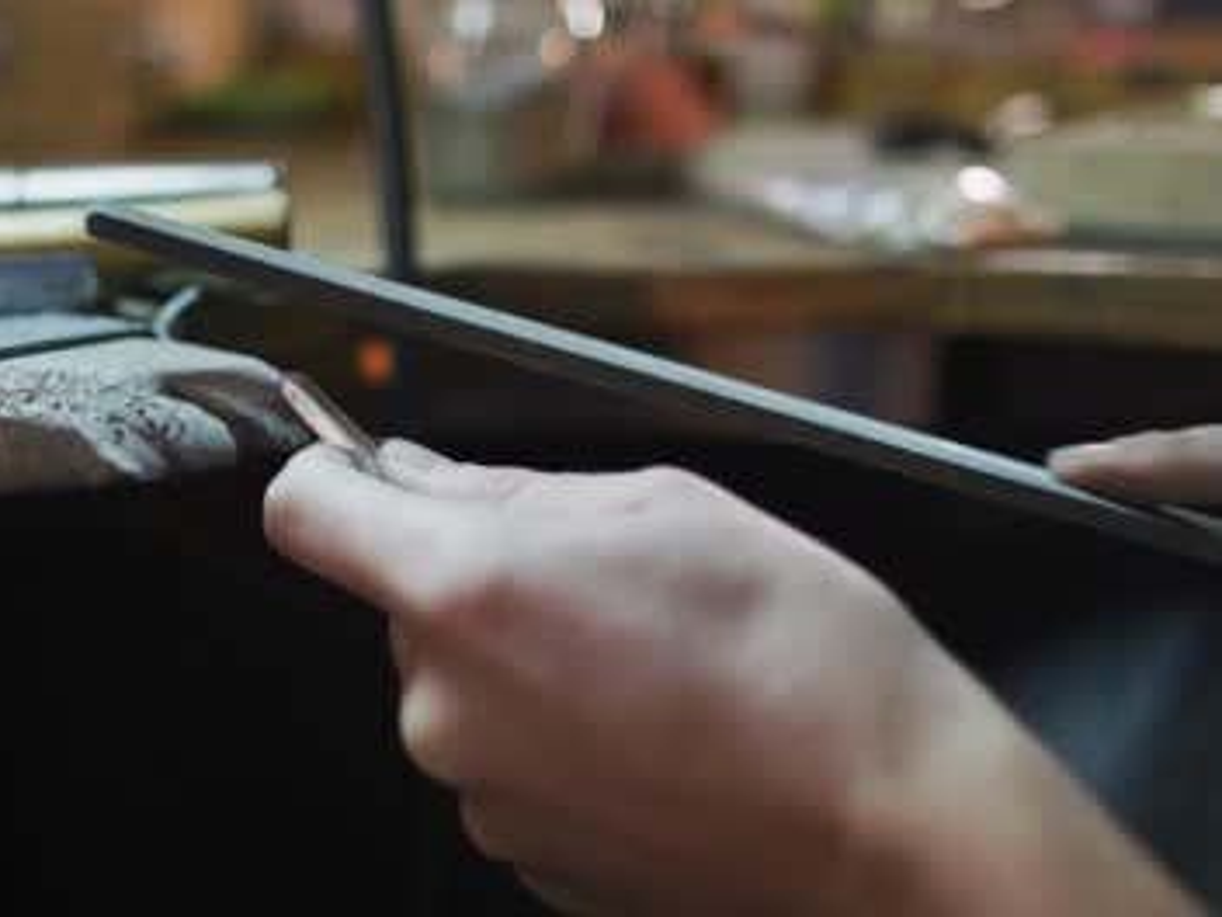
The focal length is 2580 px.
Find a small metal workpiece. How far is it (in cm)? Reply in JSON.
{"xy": [331, 422], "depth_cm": 41.8}
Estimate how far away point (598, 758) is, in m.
0.35
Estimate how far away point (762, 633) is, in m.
0.35
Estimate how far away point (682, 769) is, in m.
0.35
